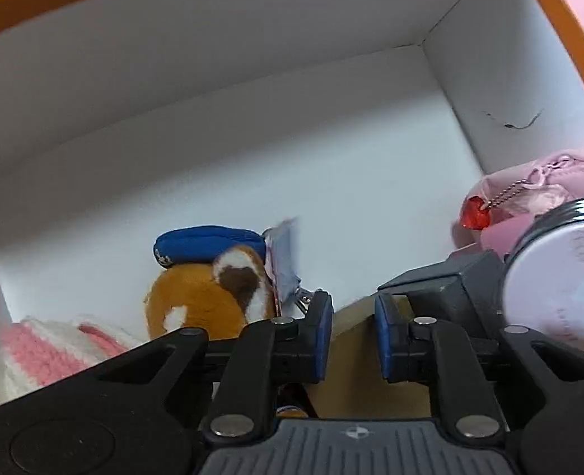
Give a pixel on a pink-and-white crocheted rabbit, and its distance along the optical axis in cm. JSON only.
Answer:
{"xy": [57, 349], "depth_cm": 13.5}

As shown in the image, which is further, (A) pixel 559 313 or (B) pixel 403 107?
(B) pixel 403 107

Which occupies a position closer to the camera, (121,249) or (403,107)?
(121,249)

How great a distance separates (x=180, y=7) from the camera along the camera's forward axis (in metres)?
0.136

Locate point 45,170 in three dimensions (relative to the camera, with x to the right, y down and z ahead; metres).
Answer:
(-0.129, -0.031, 0.188)

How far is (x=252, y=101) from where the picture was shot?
223 millimetres

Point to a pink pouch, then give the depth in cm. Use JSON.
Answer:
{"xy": [577, 178], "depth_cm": 15.8}

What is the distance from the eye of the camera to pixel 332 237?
0.219 metres

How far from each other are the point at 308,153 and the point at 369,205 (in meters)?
0.044

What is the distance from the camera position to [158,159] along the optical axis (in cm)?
20.4

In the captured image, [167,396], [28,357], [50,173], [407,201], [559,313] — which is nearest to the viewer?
[167,396]

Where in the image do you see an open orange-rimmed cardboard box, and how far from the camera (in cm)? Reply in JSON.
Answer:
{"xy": [566, 15], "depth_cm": 15.1}

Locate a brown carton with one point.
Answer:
(354, 368)

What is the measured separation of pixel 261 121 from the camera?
222 millimetres

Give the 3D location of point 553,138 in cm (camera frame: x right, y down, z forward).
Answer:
(14.1, -5.3, 19.1)

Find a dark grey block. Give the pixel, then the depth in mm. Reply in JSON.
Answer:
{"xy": [457, 284], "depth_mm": 152}

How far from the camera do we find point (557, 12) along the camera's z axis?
155 millimetres

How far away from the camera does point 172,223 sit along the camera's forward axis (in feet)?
0.659

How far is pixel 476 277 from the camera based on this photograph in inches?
6.07

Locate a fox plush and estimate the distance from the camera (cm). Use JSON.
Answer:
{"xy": [211, 296], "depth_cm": 14.5}

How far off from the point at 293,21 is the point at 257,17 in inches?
0.89

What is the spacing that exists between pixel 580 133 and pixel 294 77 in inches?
6.45

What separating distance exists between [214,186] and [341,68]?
0.108 meters
